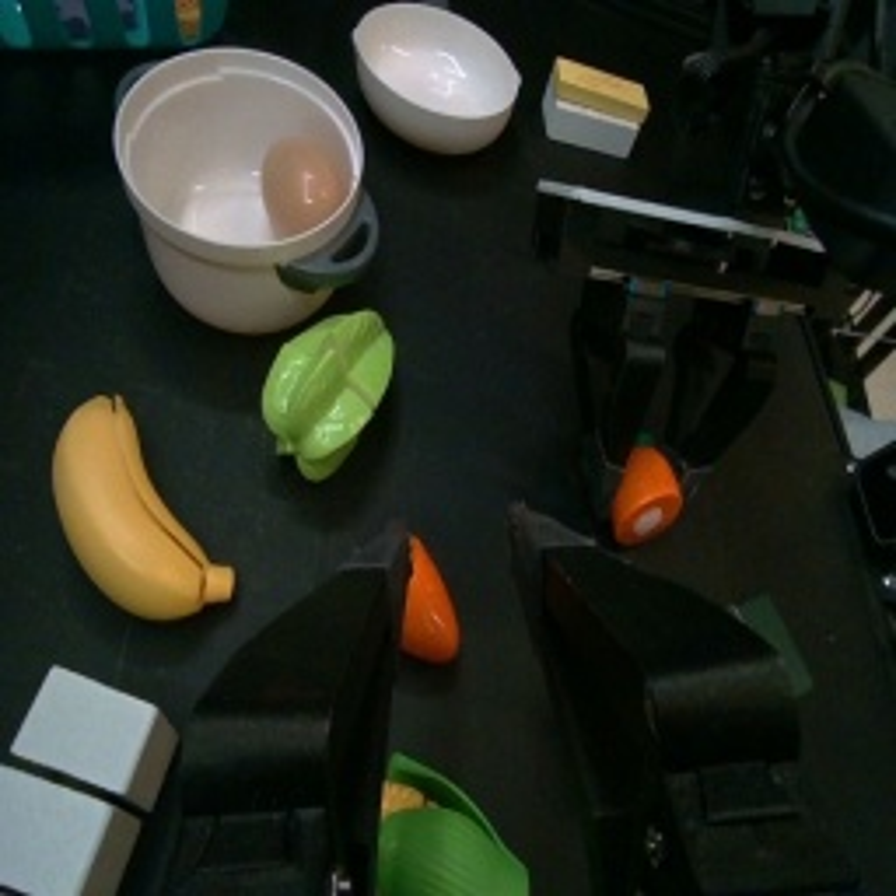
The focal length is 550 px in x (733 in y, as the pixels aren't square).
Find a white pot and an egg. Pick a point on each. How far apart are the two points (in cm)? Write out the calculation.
White pot: at (194, 131), depth ≈ 28.5 cm
Egg: at (302, 187), depth ≈ 28.4 cm
Difference in the image plane ≈ 6.2 cm
Depth difference = 28.5 − 28.4 = 0.1 cm
Straight-line distance = √(difference in the image plane² + depth difference²) = √(6.2² + 0.1²) = 6.2 cm
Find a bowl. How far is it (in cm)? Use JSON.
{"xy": [432, 75], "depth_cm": 40.5}
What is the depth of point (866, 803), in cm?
26.0
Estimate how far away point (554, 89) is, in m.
0.415
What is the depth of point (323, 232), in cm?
25.7
